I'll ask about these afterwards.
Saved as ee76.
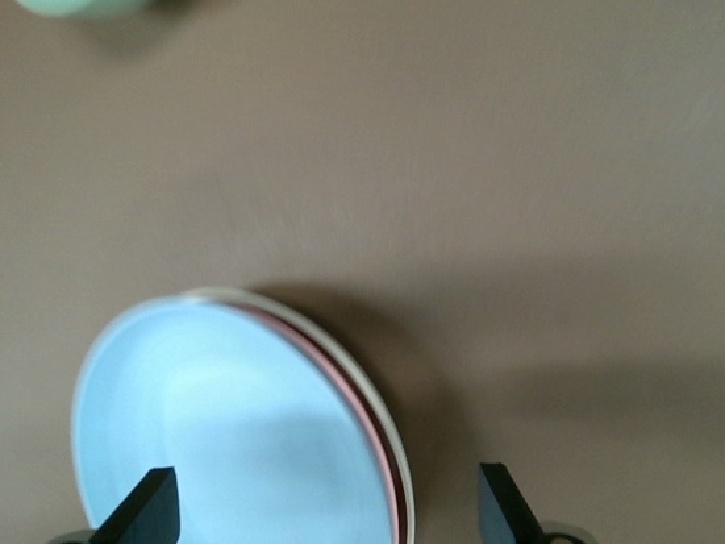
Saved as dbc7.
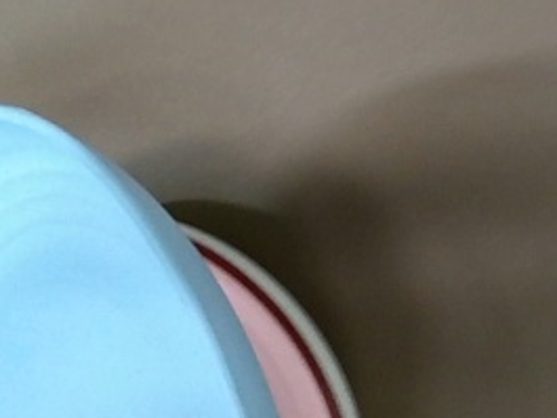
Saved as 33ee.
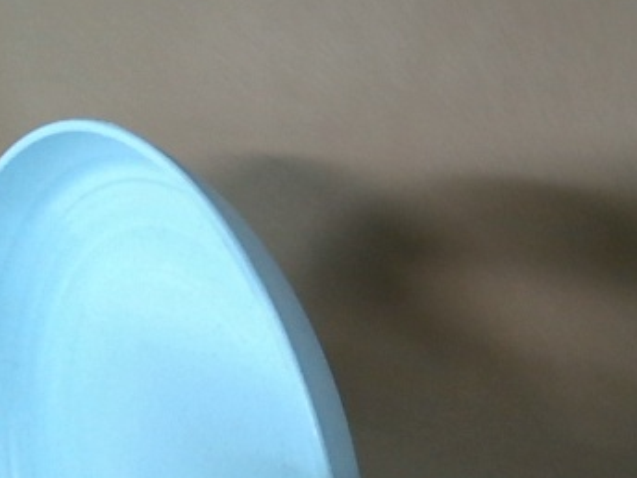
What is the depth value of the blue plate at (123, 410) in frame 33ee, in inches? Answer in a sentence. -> The blue plate at (123, 410) in frame 33ee lies at roughly 8.7 inches from the camera.
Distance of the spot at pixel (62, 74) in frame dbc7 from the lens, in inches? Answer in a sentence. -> The distance between the camera and the spot at pixel (62, 74) in frame dbc7 comes out to 13.9 inches.
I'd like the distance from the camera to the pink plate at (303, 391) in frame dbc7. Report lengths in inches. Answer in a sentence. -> Measured from the camera, the pink plate at (303, 391) in frame dbc7 is 11.2 inches away.
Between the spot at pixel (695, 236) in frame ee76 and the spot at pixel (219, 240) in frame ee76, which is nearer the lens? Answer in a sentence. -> Looking at the spot at pixel (219, 240) in frame ee76 and the spot at pixel (695, 236) in frame ee76, what sits nearer the lens is the spot at pixel (695, 236) in frame ee76.
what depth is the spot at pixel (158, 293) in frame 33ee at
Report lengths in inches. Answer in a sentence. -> The spot at pixel (158, 293) in frame 33ee appears at a camera distance of 8.0 inches.
